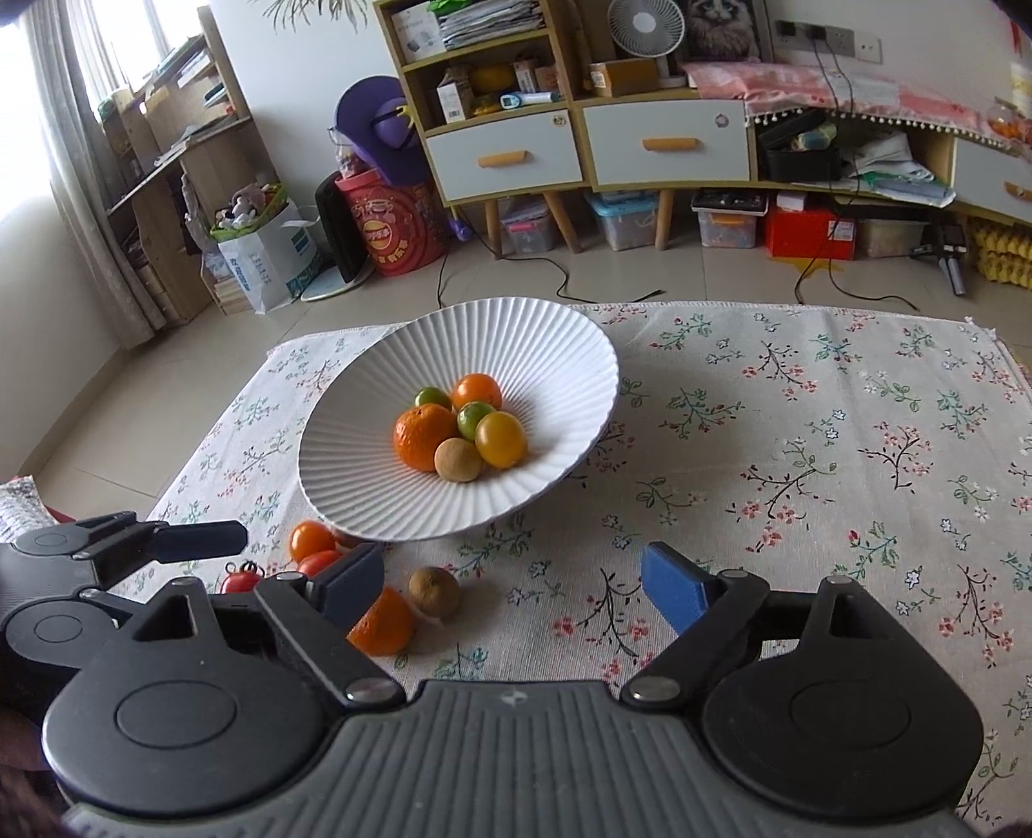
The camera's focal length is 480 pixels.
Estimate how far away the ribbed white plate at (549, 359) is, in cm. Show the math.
Physical size ≈ 20.3 cm
Edge pixels: (304, 491), (611, 345)
Size in the image = √((611 - 304)² + (491 - 345)²) = 340 px
Distance = focal length · physical size / size in the image = 480 · 20.3 / 340 = 28.7 cm
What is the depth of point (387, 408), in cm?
33.2
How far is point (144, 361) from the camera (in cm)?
165.8
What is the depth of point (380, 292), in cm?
130.6
